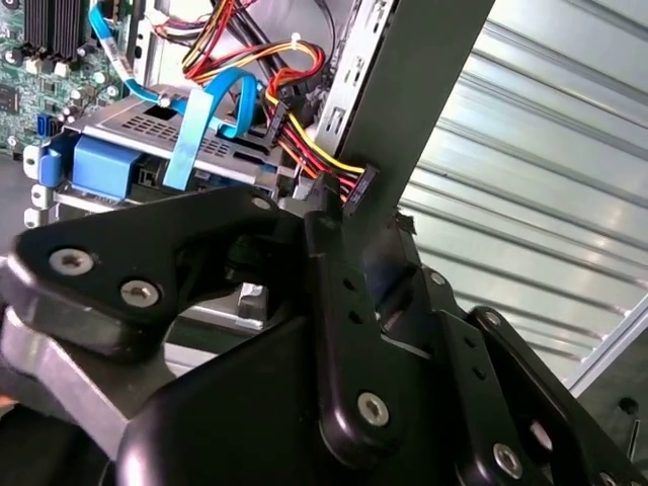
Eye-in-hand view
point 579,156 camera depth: 37 cm.
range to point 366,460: 6 cm.
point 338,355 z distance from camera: 7 cm.
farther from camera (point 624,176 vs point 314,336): Point 624,176.
